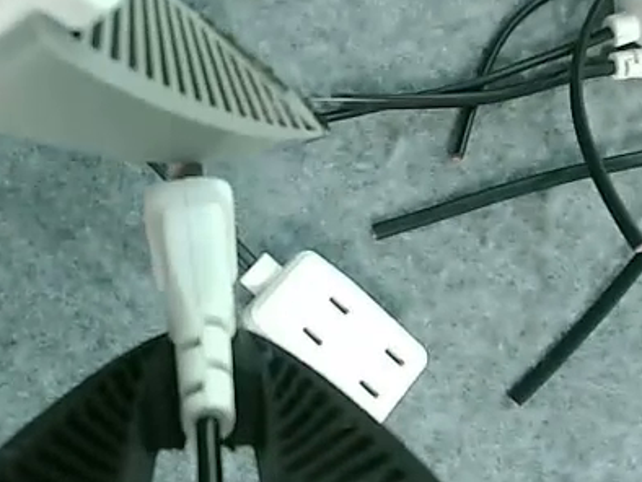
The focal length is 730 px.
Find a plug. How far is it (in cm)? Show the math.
Pixel: (316, 315)
Edge pixels: (251, 269), (412, 383)
Span in the image = √((412 - 251)² + (383 - 269)²) = 197 px
True span ≈ 5.5 cm
Distance = focal length × true span / span in the image = 730 × 5.5 / 197 = 20.4 cm
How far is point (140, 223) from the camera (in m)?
0.22
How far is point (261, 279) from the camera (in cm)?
21.1
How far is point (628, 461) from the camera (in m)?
0.23
